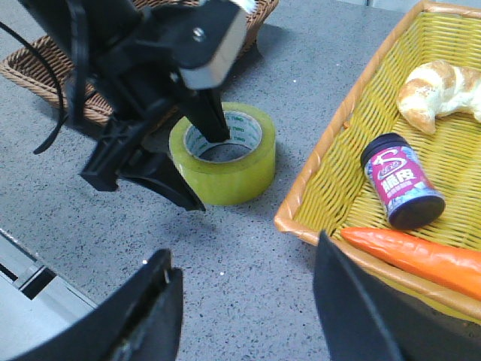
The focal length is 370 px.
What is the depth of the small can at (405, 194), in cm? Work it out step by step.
Physical span ≈ 8.7 cm
Endpoints: (372, 141), (425, 224)
Span in the image = sqrt((425 - 372)^2 + (224 - 141)^2) = 98 px
Distance from the camera = focal length * physical span / span in the image = 370 * 8.7 / 98 = 32.8 cm
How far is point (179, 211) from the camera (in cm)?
37.9
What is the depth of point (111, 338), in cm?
6.8
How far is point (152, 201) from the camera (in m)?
0.391
